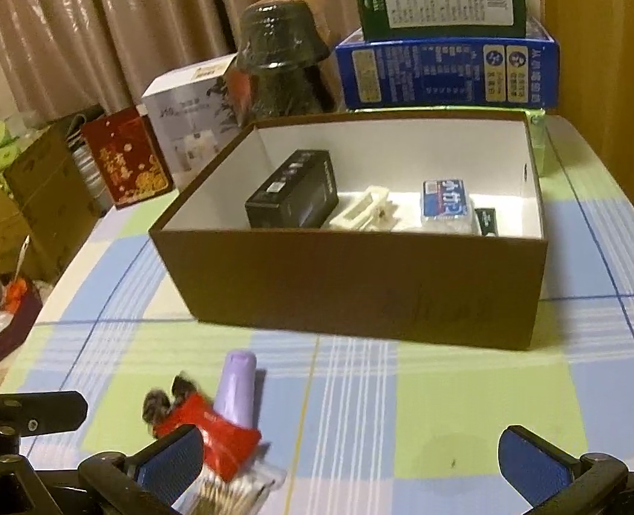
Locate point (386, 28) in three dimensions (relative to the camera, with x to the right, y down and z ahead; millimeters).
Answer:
(80, -288, 508)

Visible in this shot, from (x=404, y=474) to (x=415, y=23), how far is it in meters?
0.488

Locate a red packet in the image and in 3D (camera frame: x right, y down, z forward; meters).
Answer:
(223,436), at (-0.069, 0.127, 0.304)

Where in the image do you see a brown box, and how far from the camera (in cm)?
(352,282), 35.9 cm

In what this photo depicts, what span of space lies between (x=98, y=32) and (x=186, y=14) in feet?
1.105

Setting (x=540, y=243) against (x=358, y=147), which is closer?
(x=540, y=243)

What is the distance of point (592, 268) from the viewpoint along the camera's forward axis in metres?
0.407

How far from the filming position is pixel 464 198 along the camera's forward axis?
48.4 centimetres

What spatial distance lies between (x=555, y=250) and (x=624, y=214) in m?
0.132

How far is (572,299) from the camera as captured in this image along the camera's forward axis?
0.381m

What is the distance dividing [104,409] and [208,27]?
136.7 centimetres

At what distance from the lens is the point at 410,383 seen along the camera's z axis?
0.353 meters

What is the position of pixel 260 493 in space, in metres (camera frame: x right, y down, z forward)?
(-0.044, 0.171, 0.297)

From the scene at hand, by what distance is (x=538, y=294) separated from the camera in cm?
30.9

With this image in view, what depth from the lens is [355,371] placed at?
0.375m

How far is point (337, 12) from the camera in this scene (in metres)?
1.456

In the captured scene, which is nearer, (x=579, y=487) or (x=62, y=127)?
(x=579, y=487)

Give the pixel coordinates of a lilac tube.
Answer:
(238, 386)

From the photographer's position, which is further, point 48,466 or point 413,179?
point 413,179

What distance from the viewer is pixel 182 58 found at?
1444mm
